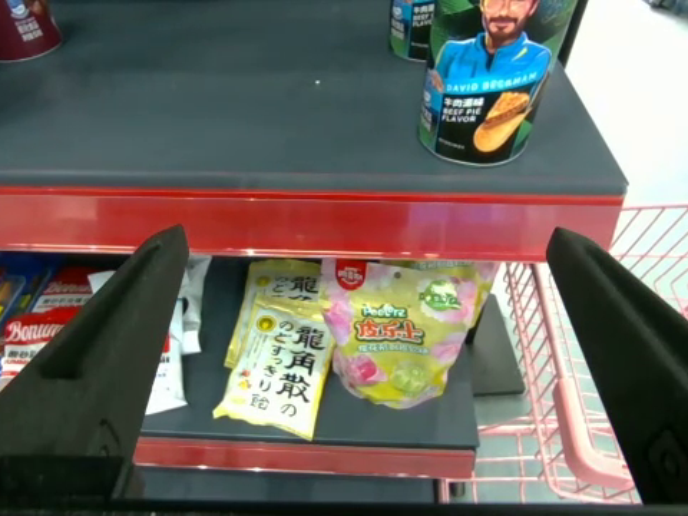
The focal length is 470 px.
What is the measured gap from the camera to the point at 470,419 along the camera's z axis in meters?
0.602

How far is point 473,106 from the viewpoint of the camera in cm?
25.1

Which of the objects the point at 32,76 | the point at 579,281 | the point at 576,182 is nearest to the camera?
the point at 579,281

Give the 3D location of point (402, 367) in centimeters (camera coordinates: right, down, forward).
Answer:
(6.8, 13.1, 56.1)

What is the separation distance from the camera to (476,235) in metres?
0.278

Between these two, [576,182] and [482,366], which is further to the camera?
[482,366]

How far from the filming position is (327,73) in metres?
0.358

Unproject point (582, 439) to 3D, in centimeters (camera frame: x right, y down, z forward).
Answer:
(19.2, 14.7, 38.6)

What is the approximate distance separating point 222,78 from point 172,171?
4.74 inches

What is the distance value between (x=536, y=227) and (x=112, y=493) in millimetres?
263

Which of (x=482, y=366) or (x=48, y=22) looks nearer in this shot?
(x=48, y=22)

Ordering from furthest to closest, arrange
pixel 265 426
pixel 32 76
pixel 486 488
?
1. pixel 486 488
2. pixel 265 426
3. pixel 32 76

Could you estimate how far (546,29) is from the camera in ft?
0.730

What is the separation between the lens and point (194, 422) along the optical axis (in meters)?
0.596

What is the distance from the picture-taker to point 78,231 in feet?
0.910

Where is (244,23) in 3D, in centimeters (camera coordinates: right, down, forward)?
(-9.3, -21.8, 43.4)

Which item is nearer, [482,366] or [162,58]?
[162,58]

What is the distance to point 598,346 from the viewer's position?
10.2 centimetres

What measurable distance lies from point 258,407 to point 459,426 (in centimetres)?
25.4

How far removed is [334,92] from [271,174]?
0.103 meters

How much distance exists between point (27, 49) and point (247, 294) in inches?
16.18

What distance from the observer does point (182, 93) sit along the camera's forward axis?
0.336 m

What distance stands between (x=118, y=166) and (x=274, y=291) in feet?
1.445
